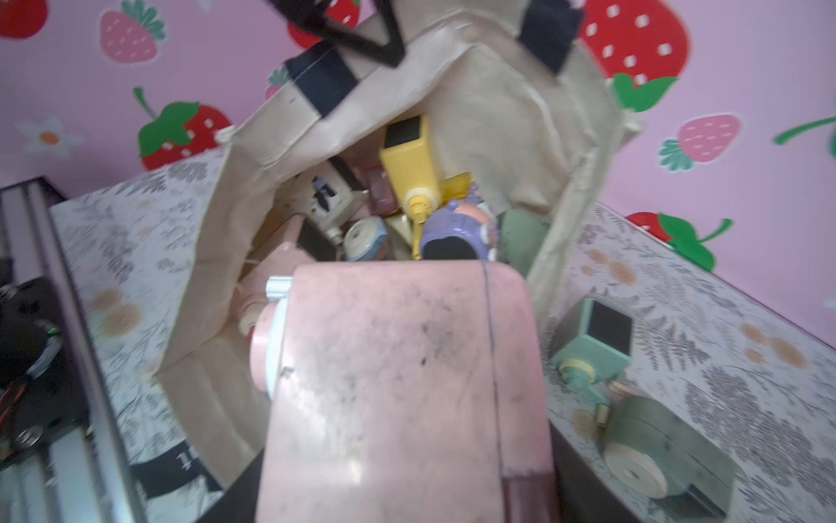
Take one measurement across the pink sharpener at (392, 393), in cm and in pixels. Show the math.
Physical size ≈ 6.1 cm
Edge pixels: (271, 396), (543, 390)
Apparent size = √((543 − 271)² + (396 − 390)²) = 272 px
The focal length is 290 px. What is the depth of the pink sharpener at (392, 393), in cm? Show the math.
Distance from the camera = focal length × physical size / apparent size = 290 × 6.1 / 272 = 6.5 cm
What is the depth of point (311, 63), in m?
0.19
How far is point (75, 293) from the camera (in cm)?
35.8
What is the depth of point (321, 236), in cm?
26.2
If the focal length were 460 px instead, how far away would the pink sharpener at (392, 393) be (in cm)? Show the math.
Distance from the camera = focal length × physical size / apparent size = 460 × 6.1 / 272 = 10.3 cm
